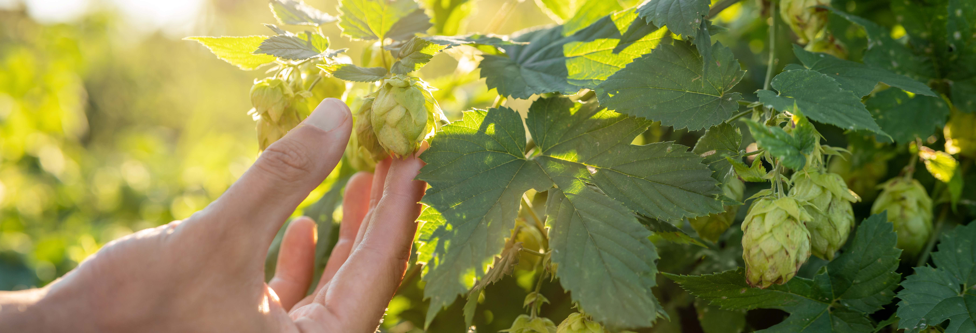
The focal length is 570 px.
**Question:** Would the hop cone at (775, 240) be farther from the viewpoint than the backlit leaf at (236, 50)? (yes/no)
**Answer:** no

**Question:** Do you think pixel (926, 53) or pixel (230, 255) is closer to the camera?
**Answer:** Pixel (230, 255) is closer to the camera.

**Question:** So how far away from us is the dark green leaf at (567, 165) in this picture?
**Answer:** 10.0 inches or so.

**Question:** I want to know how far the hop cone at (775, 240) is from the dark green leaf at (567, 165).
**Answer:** That's roughly 3.5 inches.

